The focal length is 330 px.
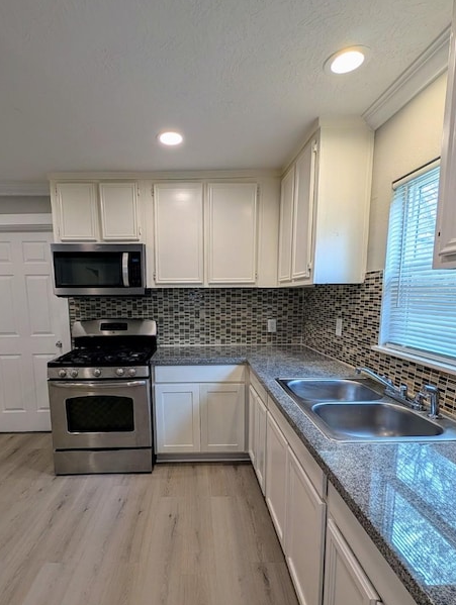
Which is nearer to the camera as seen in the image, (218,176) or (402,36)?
(402,36)

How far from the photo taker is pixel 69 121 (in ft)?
6.39

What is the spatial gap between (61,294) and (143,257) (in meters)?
0.74

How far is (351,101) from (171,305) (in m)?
1.96

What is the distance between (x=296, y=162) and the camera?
8.23 ft

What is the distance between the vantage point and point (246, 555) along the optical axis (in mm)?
1623

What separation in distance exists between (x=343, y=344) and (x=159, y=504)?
1671mm

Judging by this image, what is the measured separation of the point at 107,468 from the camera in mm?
2370

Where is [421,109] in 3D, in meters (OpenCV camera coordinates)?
(0.88, -0.87, 1.73)

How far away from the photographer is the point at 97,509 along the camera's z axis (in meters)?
1.95

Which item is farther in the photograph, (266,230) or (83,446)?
(266,230)

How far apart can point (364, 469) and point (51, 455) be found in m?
2.78

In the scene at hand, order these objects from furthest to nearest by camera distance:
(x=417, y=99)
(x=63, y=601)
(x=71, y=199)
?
1. (x=71, y=199)
2. (x=417, y=99)
3. (x=63, y=601)

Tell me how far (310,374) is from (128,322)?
1.77 meters

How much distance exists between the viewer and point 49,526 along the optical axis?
177 centimetres

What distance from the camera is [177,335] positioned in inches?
121

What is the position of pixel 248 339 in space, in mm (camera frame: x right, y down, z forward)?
(174, 378, 3137)

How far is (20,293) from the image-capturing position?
3103 millimetres

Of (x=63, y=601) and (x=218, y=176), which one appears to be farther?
(x=218, y=176)

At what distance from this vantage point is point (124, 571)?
1.48 m

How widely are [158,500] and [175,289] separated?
178 cm

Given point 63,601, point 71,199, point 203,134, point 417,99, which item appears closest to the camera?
point 63,601

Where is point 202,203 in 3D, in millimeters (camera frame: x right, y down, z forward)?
(-233, -800, 2845)
